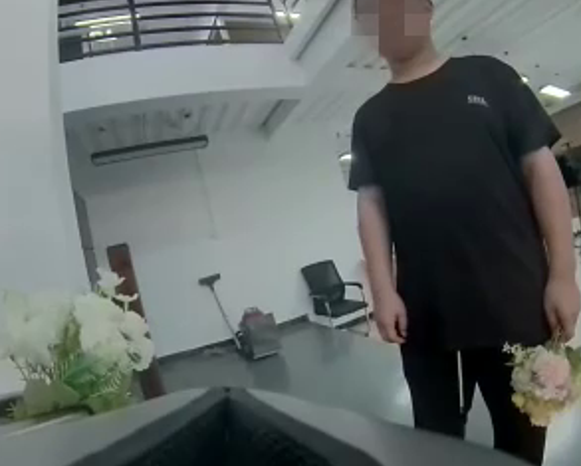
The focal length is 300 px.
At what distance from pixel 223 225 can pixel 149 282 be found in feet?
3.48

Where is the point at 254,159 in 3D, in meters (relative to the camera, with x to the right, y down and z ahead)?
(-0.427, -0.918, 3.666)

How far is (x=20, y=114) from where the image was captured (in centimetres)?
45.9

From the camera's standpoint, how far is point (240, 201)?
3509 millimetres

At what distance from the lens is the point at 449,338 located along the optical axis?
68.9 cm

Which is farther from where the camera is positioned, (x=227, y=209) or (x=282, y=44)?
(x=227, y=209)

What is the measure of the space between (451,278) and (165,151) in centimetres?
280.7

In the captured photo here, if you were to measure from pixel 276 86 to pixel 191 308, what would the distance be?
2.40 meters

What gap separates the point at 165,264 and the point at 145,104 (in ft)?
5.65

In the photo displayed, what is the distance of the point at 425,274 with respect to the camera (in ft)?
2.42

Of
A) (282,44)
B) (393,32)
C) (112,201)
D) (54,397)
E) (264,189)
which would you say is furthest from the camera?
(264,189)

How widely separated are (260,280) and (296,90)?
208.4cm

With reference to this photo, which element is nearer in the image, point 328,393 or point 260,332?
point 328,393

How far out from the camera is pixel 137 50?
2.06 meters

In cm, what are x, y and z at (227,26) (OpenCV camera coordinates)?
(-53.2, -199.7, 252.5)

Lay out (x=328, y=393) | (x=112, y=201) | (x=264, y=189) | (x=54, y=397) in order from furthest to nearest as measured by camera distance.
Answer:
(x=264, y=189)
(x=112, y=201)
(x=328, y=393)
(x=54, y=397)

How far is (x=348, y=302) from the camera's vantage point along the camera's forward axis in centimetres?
354.4

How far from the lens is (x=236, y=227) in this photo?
3.44m

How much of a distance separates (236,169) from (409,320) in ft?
10.16

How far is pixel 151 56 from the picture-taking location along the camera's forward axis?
2044 millimetres

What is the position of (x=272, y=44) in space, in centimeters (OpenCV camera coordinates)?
(-10.6, -172.7, 251.5)

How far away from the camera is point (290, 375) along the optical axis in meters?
2.21

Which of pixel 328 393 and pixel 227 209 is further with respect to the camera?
pixel 227 209
